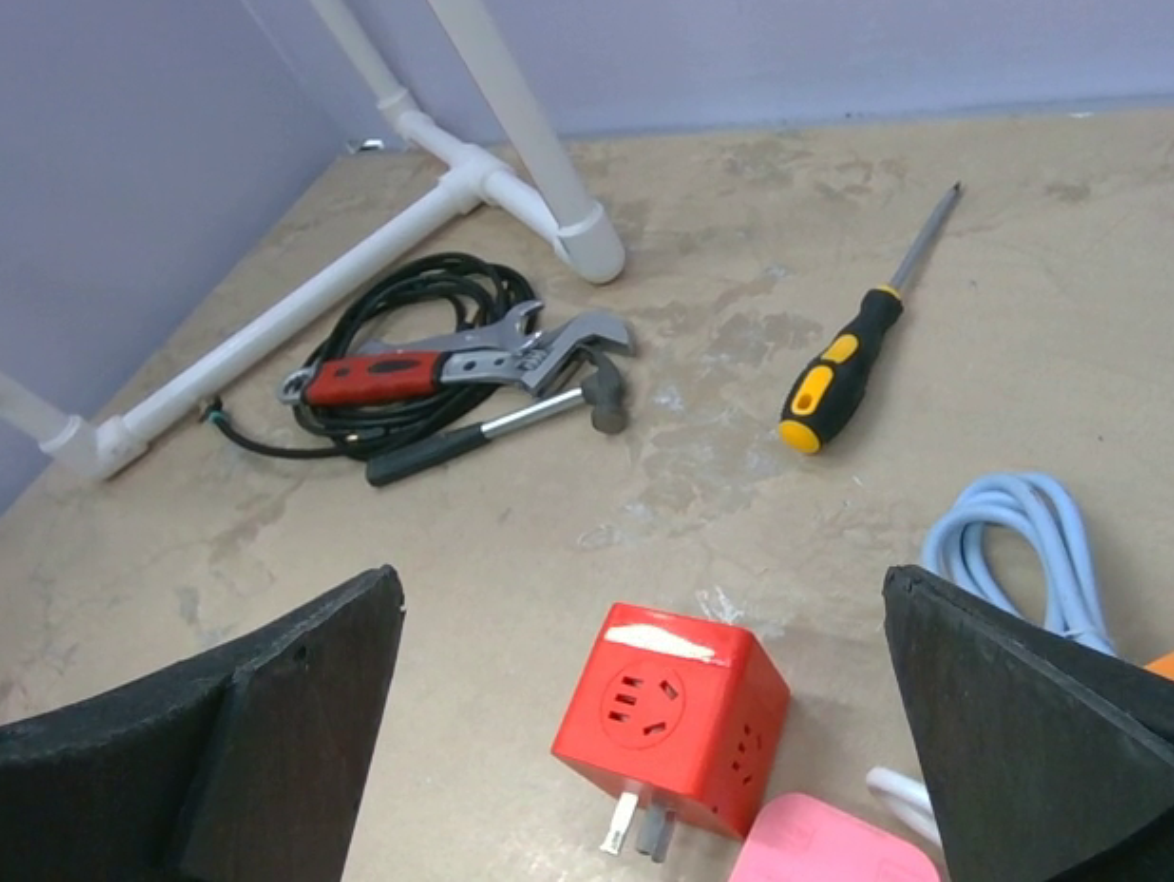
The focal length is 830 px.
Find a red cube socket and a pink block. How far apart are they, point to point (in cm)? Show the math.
Red cube socket: at (669, 734), depth ≈ 27.0 cm
Pink block: at (808, 843), depth ≈ 27.4 cm
Difference across the image ≈ 6.0 cm
Depth difference = 27.4 - 27.0 = 0.4 cm
Straight-line distance = √(difference across the image² + depth difference²) = √(6.0² + 0.4²) = 6.0 cm
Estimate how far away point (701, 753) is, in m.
0.26
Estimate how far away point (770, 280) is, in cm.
47.6
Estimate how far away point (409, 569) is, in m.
0.44
